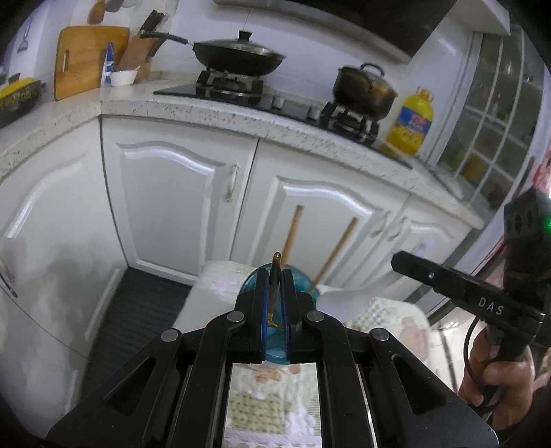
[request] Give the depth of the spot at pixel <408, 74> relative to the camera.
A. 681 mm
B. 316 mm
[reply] A
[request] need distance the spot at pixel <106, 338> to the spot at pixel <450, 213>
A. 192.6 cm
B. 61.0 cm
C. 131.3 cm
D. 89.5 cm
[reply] C
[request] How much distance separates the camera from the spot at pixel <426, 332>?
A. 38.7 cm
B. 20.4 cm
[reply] A
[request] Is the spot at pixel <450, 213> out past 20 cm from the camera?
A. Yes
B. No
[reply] A
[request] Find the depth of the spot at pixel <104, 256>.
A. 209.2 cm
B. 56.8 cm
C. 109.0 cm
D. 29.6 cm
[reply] B
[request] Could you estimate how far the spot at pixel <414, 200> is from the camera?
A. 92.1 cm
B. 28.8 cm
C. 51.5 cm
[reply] C
